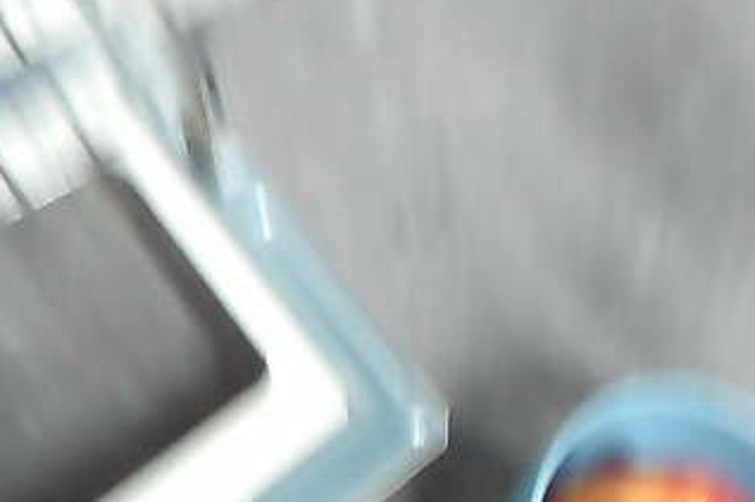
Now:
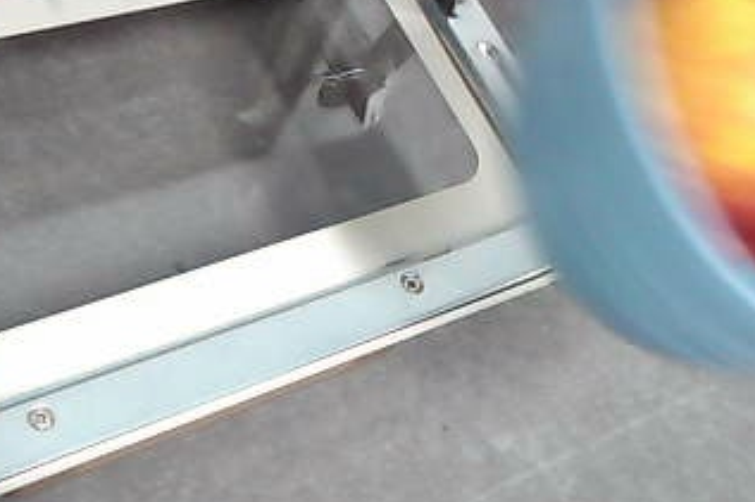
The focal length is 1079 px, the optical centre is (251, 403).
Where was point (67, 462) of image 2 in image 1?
out of view
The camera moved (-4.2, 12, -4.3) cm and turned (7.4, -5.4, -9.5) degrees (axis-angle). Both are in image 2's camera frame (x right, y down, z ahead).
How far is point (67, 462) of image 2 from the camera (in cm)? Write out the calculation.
Match in image 1: out of view, so can't triangulate
Depth ~ 28.1 cm
